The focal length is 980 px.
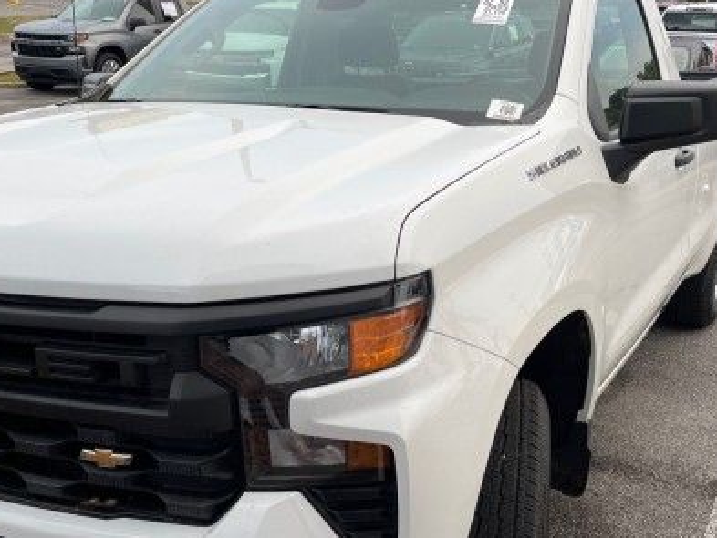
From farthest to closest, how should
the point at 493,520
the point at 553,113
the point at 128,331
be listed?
the point at 553,113 → the point at 493,520 → the point at 128,331

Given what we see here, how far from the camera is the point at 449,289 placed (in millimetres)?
1918

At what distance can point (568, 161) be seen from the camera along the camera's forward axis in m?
2.62

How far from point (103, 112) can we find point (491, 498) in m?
1.77

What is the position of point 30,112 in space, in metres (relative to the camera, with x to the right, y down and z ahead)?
(-1.09, -0.52, 3.29)

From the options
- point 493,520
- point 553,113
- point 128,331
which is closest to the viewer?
point 128,331

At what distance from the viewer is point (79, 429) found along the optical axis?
5.97ft

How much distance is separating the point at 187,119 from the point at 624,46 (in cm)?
169

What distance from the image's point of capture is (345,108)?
2.99 m

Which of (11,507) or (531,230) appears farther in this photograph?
(531,230)

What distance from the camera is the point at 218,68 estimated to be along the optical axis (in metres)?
3.49

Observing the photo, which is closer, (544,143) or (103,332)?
(103,332)

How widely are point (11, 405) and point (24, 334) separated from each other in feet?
0.45

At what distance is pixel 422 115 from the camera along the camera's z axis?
2.81m

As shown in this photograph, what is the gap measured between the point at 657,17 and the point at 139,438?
320cm

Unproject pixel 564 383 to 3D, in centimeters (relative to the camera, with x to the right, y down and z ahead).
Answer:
(58, 32, 275)

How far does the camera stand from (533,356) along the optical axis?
2.57 metres

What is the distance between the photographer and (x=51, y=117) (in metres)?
3.05

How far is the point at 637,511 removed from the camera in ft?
11.4

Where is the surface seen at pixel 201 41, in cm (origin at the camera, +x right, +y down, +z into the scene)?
(-58, -84, 370)

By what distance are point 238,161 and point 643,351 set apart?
350 centimetres

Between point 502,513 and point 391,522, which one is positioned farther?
point 502,513

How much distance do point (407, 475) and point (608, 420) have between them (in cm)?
271
